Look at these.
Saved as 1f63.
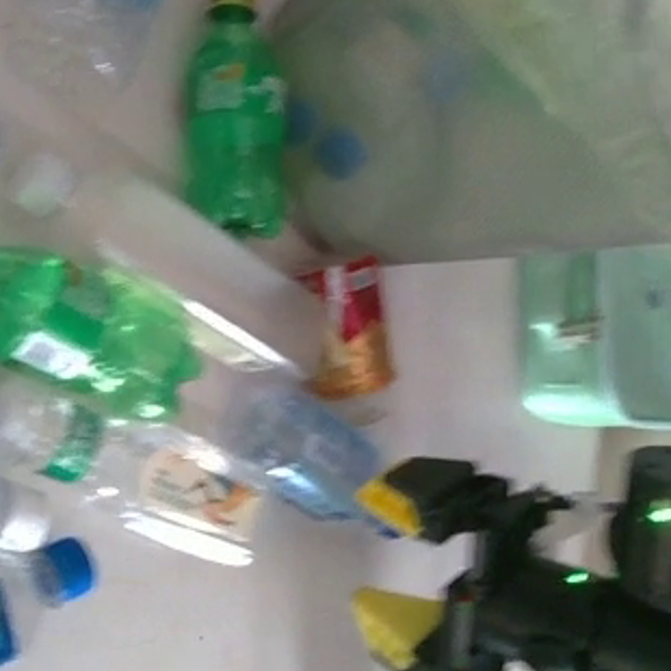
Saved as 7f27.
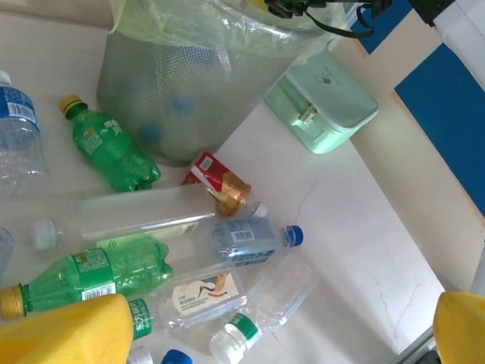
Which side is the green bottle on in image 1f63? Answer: left
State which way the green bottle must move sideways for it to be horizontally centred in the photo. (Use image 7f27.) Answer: right
